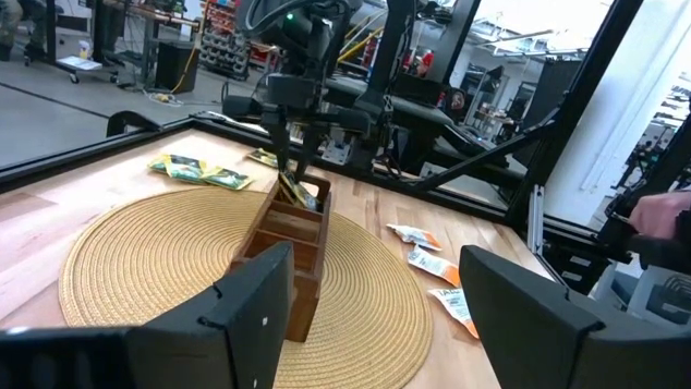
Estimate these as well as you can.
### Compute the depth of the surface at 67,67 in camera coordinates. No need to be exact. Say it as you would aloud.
Three hundred five centimetres

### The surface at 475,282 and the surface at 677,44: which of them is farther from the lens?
The surface at 677,44

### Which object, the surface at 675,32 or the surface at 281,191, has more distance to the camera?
The surface at 675,32

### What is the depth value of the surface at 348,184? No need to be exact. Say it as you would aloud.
Sixty-nine centimetres

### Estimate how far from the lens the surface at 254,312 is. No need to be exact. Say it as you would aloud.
Seven centimetres

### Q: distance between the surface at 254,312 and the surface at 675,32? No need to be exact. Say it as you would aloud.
Three hundred twenty-two centimetres

